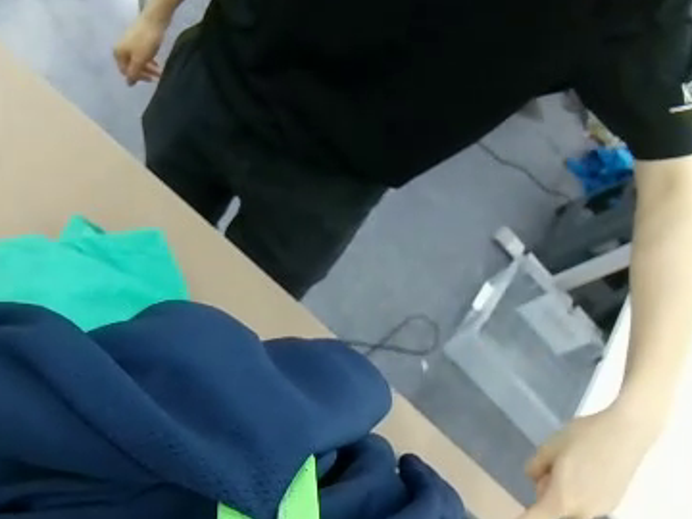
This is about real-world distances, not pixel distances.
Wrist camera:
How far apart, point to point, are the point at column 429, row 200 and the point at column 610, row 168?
0.88 metres
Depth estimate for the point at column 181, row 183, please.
0.96 metres
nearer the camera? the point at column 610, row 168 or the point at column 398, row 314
the point at column 398, row 314
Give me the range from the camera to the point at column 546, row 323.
2.12 metres
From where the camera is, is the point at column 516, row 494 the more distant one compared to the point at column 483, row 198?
no
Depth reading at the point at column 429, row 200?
2.13 metres
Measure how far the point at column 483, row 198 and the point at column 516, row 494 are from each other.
0.93 metres
